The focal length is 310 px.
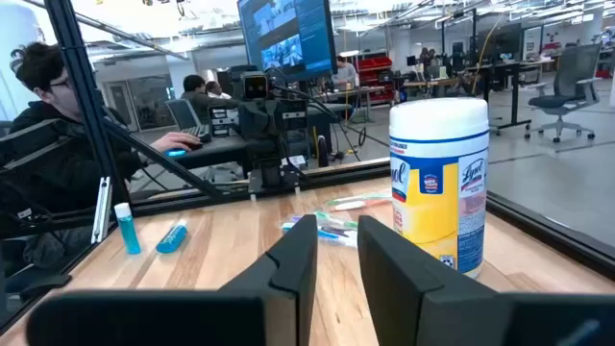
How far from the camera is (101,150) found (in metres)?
0.69

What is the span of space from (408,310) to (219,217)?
65.0 centimetres

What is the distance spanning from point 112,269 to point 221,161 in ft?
2.15

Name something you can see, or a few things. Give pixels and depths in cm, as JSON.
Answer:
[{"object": "small blue tube", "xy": [171, 236], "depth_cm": 56.8}]

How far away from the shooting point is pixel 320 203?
687mm

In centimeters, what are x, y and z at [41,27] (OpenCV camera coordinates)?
(-313.8, -173.7, 367.1)

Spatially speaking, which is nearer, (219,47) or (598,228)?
(598,228)

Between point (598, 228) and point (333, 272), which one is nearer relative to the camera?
point (333, 272)

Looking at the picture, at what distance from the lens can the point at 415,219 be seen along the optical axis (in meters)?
0.36

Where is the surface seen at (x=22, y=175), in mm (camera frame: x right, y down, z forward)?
(-678, 2, 739)

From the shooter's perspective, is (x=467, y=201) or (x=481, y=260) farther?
(x=481, y=260)

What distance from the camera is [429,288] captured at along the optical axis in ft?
0.19

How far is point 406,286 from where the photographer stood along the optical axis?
0.07m

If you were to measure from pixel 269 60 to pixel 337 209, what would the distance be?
95.1 centimetres

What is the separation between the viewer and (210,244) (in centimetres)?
55.7

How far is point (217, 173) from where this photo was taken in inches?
45.71

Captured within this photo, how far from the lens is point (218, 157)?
1129 millimetres

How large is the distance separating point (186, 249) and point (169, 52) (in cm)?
504.9
